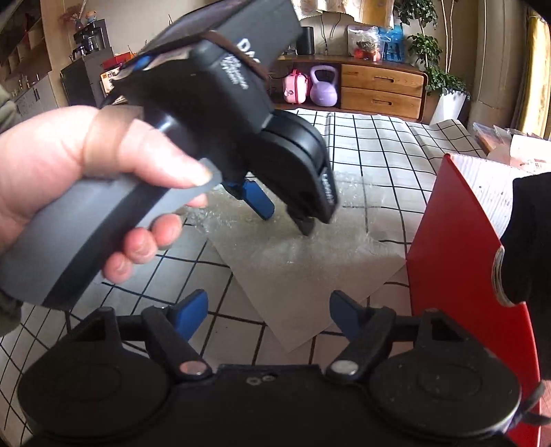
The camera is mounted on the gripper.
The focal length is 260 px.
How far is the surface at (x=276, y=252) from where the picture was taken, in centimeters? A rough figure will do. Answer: Close to 22 cm.
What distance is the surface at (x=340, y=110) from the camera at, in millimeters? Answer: The surface at (x=340, y=110) sits about 1349 mm away.
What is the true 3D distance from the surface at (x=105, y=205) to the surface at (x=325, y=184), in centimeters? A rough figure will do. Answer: My estimate is 10 cm.
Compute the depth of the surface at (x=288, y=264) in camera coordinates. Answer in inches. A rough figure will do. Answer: The depth is 8 in.
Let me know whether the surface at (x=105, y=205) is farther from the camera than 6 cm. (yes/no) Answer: Yes.
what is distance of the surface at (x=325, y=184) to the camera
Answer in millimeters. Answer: 129 mm or so.
